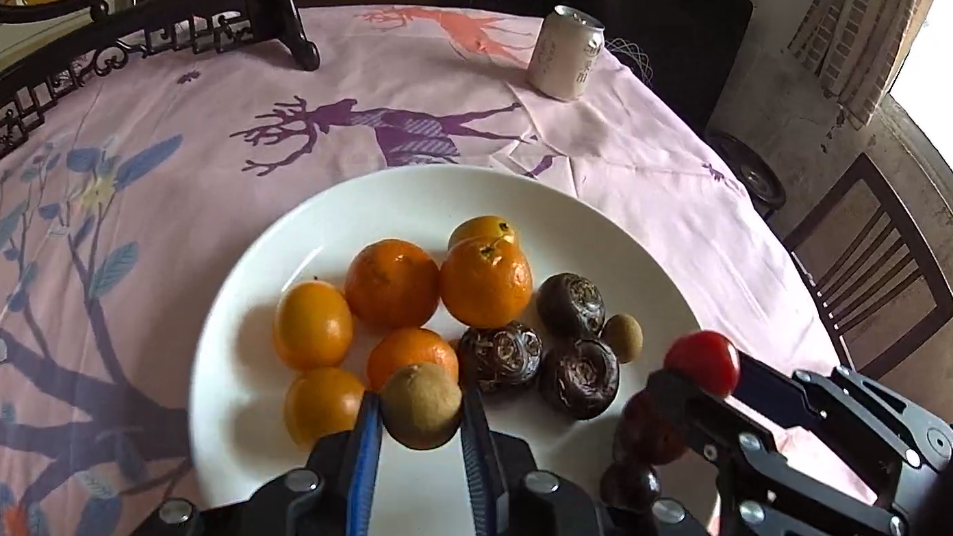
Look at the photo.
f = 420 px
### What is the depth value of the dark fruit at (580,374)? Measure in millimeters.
181 mm

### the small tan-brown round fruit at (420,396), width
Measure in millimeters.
22 mm

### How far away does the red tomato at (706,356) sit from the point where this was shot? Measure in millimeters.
138 mm

